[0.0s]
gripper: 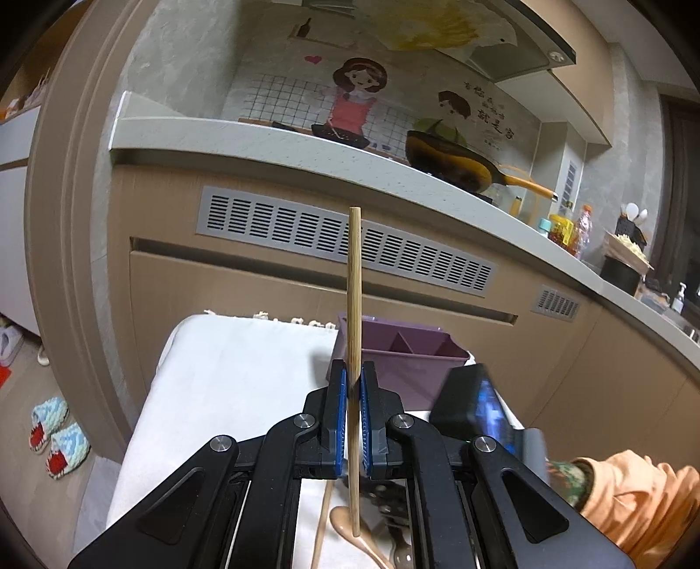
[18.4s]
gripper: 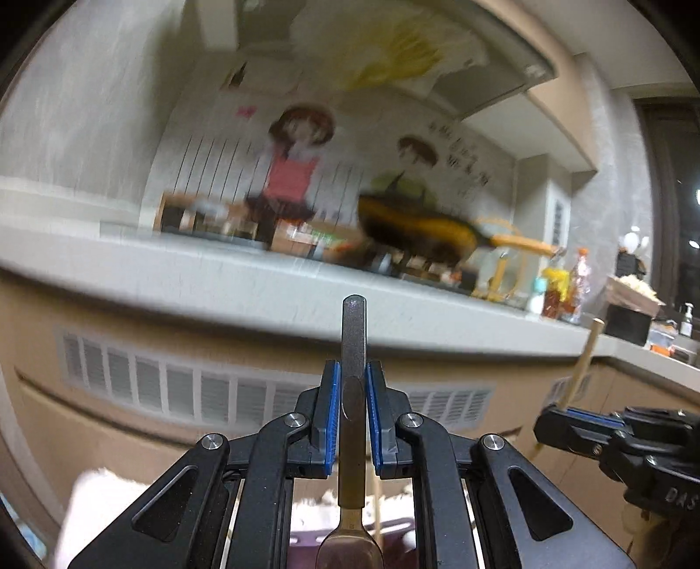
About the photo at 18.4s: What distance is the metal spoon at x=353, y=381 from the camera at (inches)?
4.3

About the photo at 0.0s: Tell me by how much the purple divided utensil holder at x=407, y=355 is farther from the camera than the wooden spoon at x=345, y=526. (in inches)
5.3

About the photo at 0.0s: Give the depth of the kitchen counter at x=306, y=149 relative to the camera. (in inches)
13.7

